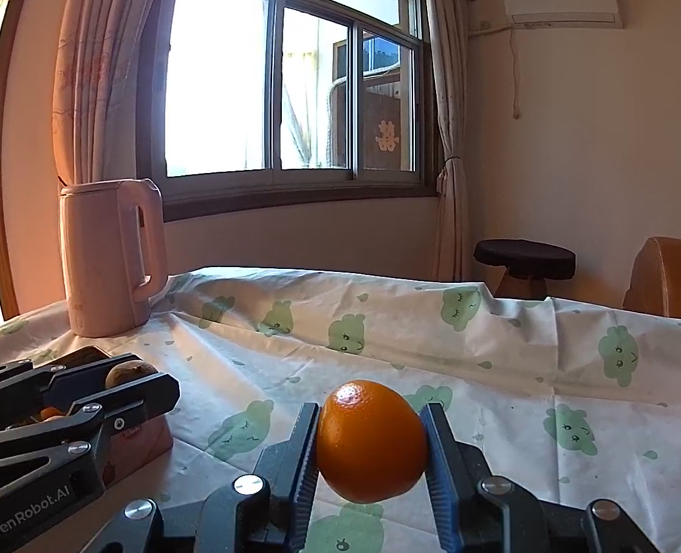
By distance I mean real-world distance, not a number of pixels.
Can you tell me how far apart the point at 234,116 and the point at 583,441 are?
5.194 ft

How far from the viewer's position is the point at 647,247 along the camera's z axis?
1176 mm

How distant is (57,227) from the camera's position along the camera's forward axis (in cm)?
90.2

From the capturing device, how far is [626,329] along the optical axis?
0.29 m

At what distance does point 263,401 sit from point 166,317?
0.896ft

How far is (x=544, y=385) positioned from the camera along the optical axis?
0.30m

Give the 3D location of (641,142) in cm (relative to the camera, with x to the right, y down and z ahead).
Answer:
(176.2, -87.8, 159.1)

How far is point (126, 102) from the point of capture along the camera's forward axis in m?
0.97

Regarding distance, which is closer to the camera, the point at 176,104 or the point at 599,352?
the point at 599,352

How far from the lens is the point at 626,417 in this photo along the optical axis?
0.23 m

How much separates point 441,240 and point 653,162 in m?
1.51

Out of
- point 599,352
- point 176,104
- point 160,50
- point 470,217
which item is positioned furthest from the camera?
point 470,217

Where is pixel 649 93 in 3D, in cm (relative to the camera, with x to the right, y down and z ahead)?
(180.8, -119.0, 146.3)

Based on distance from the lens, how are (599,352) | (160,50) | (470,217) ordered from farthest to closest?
1. (470,217)
2. (160,50)
3. (599,352)

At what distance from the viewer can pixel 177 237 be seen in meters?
1.24

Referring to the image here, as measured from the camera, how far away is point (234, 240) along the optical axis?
141.4 centimetres

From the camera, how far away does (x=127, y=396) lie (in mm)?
132

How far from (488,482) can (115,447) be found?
239 millimetres

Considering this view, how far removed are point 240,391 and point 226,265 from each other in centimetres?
115.2

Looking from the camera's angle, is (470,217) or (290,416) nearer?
(290,416)

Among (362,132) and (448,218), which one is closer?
(362,132)

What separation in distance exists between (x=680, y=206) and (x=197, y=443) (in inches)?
98.26

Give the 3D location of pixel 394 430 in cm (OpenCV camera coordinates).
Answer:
(1.4, 4.1, 9.3)
